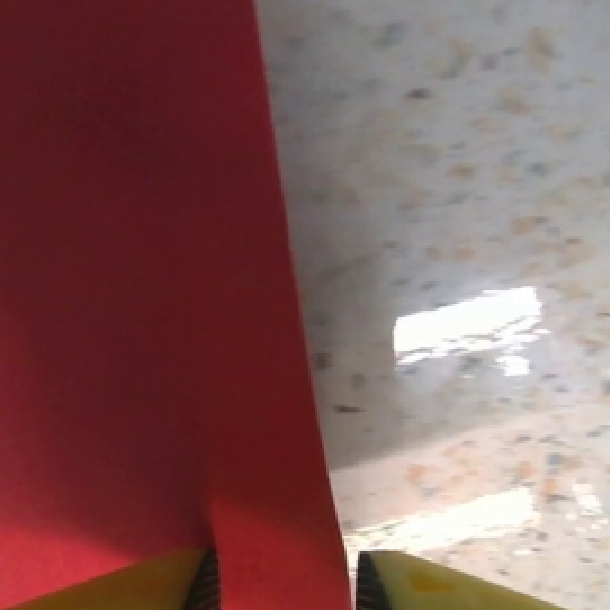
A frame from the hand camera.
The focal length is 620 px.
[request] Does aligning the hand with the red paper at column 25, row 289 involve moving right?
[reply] no
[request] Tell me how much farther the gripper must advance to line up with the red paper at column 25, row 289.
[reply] 1.3 centimeters
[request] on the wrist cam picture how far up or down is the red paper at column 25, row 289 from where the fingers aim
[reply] 4.1 centimeters up
